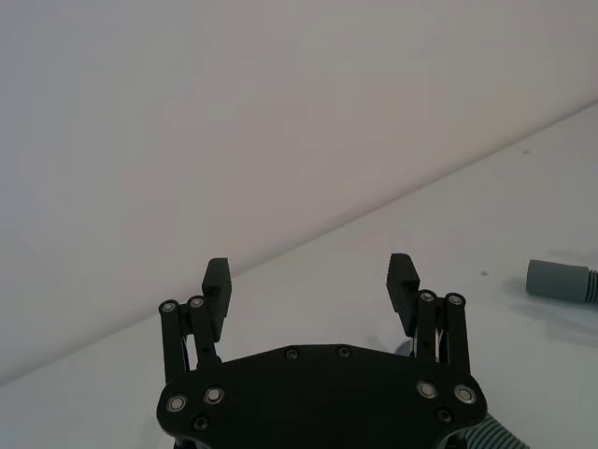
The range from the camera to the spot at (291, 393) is 3.9 inches.
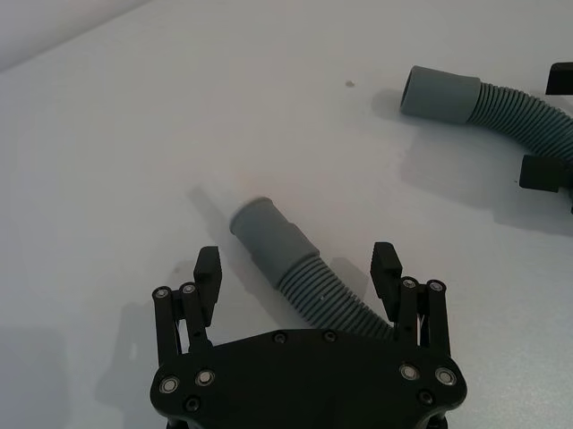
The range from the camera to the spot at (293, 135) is 8.7 inches.
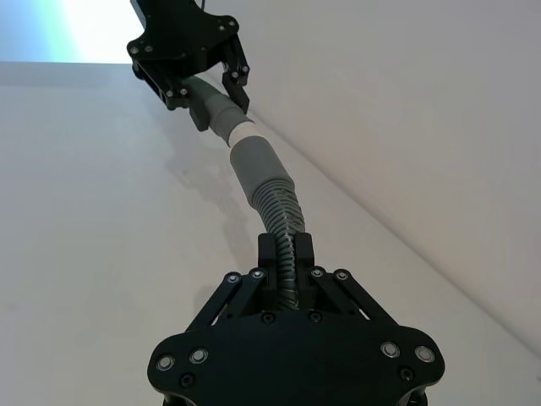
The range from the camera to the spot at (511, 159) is 13.7 inches.
